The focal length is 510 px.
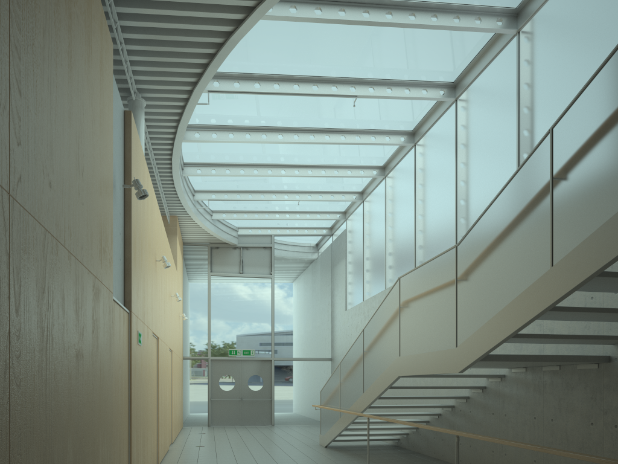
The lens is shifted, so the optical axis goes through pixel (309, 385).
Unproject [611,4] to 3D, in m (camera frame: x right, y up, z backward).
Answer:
(3.03, 3.81, -5.13)

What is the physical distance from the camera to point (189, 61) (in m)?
6.37

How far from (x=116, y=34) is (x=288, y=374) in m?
11.5

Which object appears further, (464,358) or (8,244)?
(464,358)

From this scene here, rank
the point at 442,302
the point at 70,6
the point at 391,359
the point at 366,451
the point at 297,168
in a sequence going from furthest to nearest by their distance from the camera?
the point at 297,168, the point at 366,451, the point at 391,359, the point at 442,302, the point at 70,6

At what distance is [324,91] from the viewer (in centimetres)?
792

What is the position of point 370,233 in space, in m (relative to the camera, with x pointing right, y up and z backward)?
(1.54, 3.78, -12.75)

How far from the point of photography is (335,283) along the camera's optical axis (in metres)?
16.1

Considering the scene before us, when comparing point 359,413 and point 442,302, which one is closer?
point 442,302

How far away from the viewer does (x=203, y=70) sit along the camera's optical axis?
6.60m

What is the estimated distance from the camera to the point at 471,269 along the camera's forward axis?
4.72 m

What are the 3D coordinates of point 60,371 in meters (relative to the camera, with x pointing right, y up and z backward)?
(-1.33, 0.08, -2.75)

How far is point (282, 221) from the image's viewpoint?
15.6 metres

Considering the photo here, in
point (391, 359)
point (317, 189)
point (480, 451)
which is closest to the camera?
point (391, 359)

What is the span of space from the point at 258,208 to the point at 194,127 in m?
5.13

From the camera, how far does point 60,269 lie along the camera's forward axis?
2735 millimetres

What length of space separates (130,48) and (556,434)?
670cm

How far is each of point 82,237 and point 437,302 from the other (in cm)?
355

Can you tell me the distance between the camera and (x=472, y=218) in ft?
25.7

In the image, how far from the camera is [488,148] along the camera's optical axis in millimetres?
7386

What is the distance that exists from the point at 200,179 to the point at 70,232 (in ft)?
31.7

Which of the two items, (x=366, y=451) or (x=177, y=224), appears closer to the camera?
(x=366, y=451)

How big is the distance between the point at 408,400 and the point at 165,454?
4.79 m
